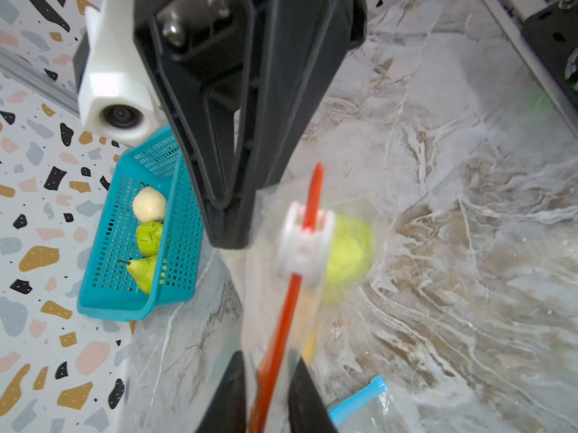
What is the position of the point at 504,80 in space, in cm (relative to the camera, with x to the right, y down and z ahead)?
(25.0, -14.9, 31.5)

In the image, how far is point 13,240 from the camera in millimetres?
394

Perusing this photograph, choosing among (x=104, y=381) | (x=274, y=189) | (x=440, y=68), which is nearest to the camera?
(x=274, y=189)

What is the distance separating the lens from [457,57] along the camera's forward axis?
0.35 m

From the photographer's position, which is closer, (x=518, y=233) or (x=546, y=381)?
(x=546, y=381)

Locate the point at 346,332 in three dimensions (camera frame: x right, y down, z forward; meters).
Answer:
(0.069, 0.133, 0.299)

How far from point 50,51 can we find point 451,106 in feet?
2.35

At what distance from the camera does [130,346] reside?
1.667 feet

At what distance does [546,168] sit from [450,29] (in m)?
0.23

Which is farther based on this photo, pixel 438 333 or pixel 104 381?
pixel 104 381

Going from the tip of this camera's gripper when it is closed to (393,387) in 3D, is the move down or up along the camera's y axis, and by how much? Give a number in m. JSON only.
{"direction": "down", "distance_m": 0.115}

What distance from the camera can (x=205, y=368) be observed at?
377 mm

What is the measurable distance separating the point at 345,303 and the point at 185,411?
0.31 meters

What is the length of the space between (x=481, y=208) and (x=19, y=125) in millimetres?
783

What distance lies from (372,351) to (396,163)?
0.736 feet

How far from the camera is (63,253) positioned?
45.1 centimetres

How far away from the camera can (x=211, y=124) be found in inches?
3.81

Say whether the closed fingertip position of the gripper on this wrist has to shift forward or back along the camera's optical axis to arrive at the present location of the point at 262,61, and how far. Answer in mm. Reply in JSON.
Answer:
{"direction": "back", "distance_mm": 24}

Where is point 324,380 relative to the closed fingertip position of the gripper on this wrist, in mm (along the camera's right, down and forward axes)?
(50, 132, 200)

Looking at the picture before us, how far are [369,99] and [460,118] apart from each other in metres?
0.13

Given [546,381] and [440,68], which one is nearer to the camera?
[546,381]

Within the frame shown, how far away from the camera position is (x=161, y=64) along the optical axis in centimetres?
8.4

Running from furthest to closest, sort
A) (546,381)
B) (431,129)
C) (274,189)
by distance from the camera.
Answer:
(431,129)
(546,381)
(274,189)

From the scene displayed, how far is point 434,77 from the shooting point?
358 millimetres

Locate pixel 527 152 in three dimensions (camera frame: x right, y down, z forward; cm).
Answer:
(24.6, -6.2, 28.0)

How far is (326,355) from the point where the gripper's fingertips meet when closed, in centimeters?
24.1

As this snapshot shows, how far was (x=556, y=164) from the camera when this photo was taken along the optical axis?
266mm
